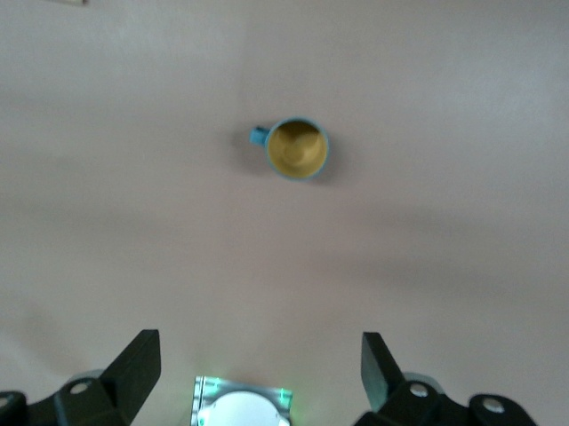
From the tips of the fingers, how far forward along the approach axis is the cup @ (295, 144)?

The cup @ (295, 144) is 39.0 centimeters ahead.

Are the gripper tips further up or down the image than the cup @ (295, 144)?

The gripper tips are further down in the image.

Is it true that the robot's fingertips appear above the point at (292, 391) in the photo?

Yes.

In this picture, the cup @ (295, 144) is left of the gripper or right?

That's right.

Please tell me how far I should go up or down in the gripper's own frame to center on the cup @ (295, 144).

Move 12.5 centimeters up.

